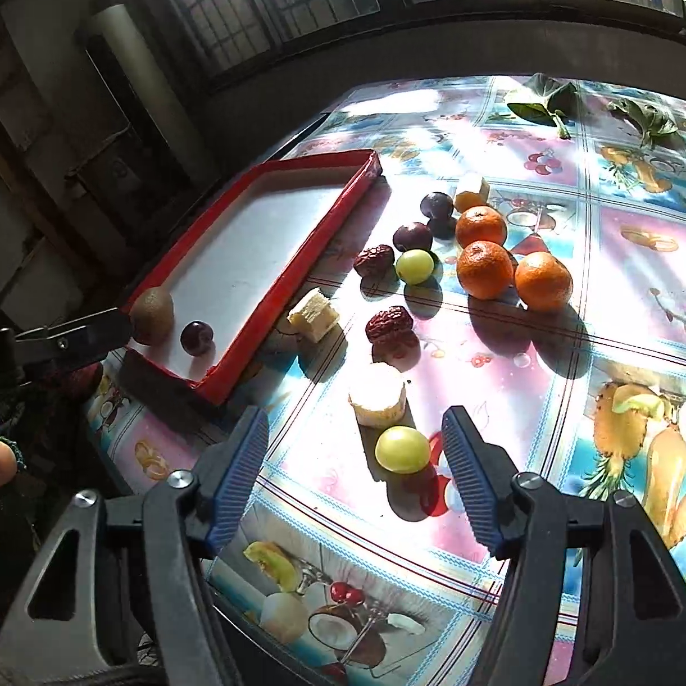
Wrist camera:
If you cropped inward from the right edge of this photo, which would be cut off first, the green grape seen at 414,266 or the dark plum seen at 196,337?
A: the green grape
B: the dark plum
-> A
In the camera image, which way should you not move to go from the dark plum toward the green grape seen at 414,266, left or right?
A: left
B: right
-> A
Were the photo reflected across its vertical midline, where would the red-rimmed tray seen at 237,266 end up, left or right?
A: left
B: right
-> B
